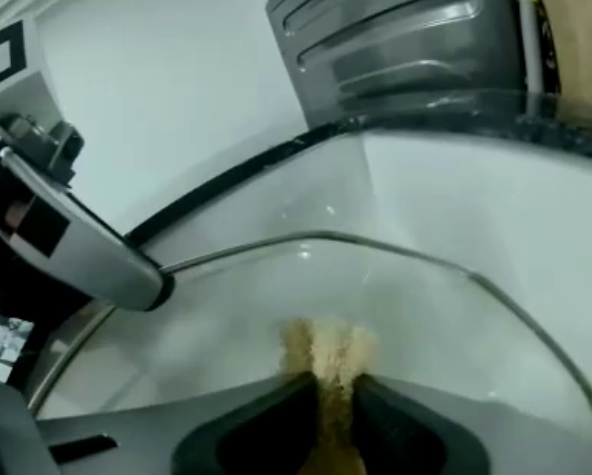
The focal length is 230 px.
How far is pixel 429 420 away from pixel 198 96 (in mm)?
626

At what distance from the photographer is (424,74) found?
31.1 cm

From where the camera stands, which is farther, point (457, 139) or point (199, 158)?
point (199, 158)

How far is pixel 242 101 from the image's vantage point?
0.52 m

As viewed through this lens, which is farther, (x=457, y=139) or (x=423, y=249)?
(x=423, y=249)

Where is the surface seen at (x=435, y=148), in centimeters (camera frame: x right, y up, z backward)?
(9.5, 6.5, -14.3)

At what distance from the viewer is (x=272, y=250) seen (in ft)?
0.66

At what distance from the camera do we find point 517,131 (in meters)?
0.08

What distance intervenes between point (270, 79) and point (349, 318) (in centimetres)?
59.4

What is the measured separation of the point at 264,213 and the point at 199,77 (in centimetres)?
47.8

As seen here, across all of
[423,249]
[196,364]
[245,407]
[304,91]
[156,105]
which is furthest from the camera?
[304,91]

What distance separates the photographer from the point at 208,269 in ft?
0.62

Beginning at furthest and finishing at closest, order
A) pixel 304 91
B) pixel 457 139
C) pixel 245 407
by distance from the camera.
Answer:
1. pixel 304 91
2. pixel 457 139
3. pixel 245 407

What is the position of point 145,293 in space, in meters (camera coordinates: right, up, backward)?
(-0.075, -0.026, -0.106)

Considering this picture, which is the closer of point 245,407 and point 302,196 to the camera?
point 245,407

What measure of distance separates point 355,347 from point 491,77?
399 mm

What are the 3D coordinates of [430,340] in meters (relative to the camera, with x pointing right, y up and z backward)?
(0.101, -0.077, -0.147)

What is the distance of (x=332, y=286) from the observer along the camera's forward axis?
0.19 metres

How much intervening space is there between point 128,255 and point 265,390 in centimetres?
8.7

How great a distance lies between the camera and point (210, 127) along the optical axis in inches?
19.96

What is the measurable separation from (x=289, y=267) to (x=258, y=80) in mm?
530

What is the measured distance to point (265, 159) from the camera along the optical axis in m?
0.19

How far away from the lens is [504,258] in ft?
0.38
